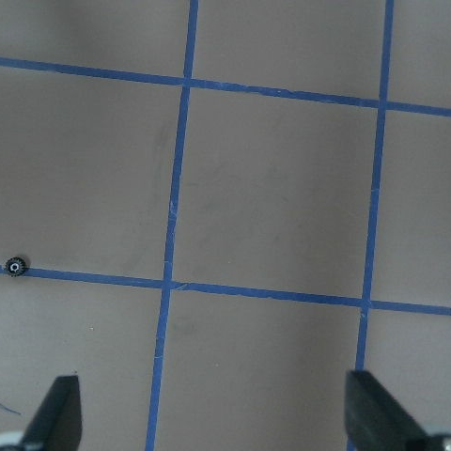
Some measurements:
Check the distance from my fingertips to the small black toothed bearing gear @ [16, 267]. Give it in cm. about 38.9 cm
